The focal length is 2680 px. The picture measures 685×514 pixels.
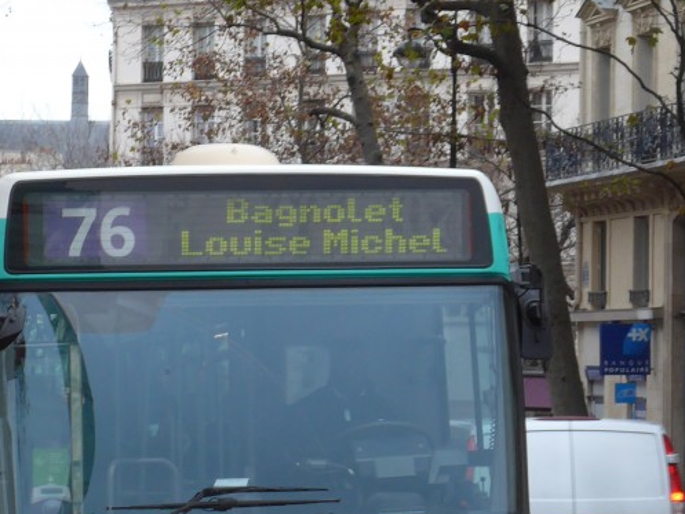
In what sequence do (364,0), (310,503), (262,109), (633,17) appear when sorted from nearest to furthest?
(310,503), (364,0), (633,17), (262,109)

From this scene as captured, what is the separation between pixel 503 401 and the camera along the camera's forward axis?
1075cm

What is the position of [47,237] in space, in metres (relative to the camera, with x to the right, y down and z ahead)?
(-1.18, -0.08, 10.70)

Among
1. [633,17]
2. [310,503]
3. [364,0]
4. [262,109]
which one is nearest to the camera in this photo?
[310,503]

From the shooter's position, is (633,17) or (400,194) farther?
(633,17)

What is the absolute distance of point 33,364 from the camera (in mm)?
10575

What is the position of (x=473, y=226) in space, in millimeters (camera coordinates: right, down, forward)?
(538, -125, 10991)

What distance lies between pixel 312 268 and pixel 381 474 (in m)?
0.90

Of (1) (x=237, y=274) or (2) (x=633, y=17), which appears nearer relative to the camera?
(1) (x=237, y=274)

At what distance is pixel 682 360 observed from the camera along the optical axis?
169ft

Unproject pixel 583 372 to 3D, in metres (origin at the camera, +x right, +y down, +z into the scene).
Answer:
(5.28, 2.54, 58.48)

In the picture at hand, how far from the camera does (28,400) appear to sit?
10520 mm

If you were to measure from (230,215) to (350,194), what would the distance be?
1.69ft

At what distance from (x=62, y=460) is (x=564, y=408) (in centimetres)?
2989

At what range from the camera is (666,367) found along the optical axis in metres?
52.2

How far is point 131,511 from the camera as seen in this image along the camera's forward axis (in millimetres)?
10392

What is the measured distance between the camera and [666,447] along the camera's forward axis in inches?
769

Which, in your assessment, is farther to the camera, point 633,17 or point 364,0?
point 633,17

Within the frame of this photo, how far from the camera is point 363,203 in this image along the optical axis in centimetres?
1099

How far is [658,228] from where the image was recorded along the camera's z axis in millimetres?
52130

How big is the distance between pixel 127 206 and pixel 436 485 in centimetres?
168

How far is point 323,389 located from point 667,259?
41.4 metres

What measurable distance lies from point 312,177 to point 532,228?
2737 cm
